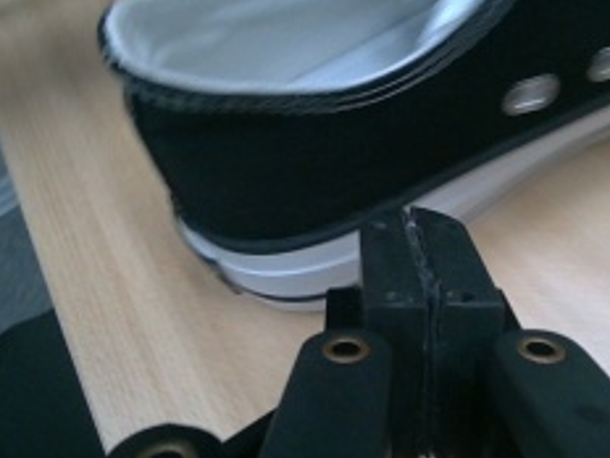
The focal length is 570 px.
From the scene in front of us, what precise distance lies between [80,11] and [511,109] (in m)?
0.220

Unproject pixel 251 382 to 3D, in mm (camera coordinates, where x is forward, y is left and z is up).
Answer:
(151, 14, -40)

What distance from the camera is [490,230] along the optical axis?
0.502 ft

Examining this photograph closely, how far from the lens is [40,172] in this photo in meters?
0.220

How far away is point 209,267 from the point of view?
17.4cm

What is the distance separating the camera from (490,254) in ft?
0.490

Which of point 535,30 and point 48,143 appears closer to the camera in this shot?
point 535,30

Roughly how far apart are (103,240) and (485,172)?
0.123 m

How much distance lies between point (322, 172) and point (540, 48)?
0.056 meters

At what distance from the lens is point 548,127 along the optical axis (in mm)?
137

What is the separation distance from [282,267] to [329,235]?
0.016 m

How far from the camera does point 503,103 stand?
0.129 m

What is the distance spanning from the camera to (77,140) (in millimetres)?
224

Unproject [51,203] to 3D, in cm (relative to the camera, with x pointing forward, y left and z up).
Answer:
(20.9, 8.8, 0.9)

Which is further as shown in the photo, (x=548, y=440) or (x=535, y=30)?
(x=535, y=30)

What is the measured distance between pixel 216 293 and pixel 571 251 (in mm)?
99

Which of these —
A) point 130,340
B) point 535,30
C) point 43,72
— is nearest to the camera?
point 535,30

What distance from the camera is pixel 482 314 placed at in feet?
0.242

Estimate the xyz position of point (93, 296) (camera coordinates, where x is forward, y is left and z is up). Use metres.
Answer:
(0.181, 0.064, -0.020)

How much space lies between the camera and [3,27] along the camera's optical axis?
0.285 metres

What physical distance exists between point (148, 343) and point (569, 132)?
128mm

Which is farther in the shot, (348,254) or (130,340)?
(130,340)

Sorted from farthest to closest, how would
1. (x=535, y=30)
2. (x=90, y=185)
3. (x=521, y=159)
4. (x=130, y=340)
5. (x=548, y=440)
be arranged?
(x=90, y=185), (x=130, y=340), (x=521, y=159), (x=535, y=30), (x=548, y=440)
